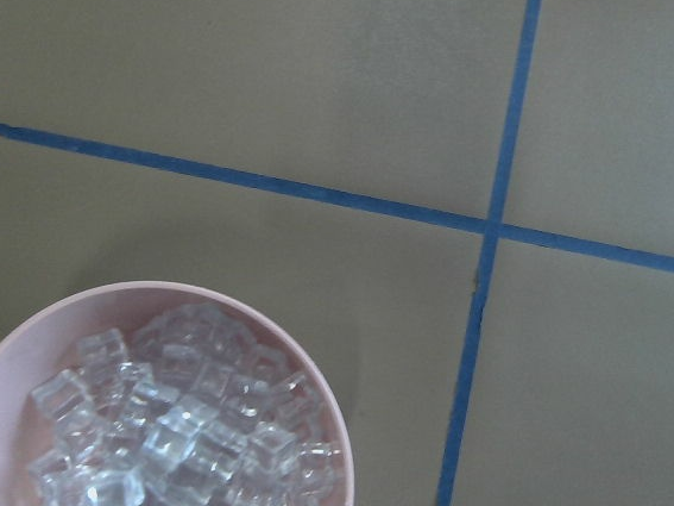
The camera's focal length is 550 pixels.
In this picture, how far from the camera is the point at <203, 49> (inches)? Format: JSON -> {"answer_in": 15.2}
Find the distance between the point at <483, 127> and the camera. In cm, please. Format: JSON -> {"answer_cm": 37.9}
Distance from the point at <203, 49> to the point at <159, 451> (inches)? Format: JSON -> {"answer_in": 10.4}
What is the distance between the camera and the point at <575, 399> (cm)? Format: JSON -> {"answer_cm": 36.4}
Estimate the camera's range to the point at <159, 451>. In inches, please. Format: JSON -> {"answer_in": 11.1}
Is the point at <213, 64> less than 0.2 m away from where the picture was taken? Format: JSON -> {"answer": false}
